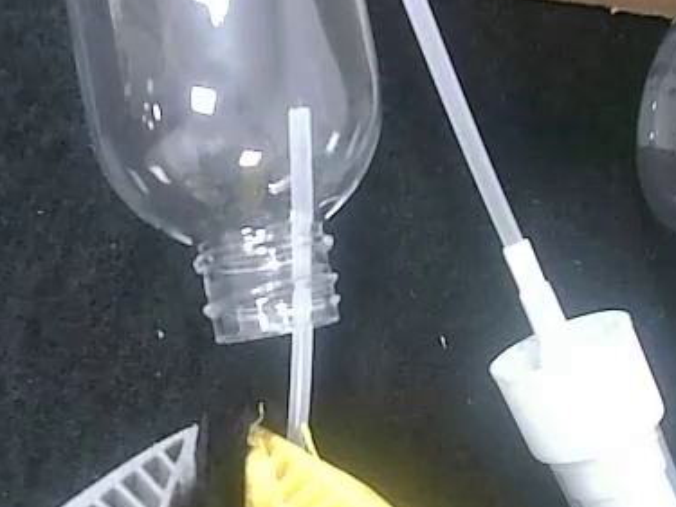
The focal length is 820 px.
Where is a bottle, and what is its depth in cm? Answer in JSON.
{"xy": [217, 22], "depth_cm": 10.6}
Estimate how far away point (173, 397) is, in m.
0.144
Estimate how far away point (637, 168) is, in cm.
15.7
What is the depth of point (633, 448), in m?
0.132
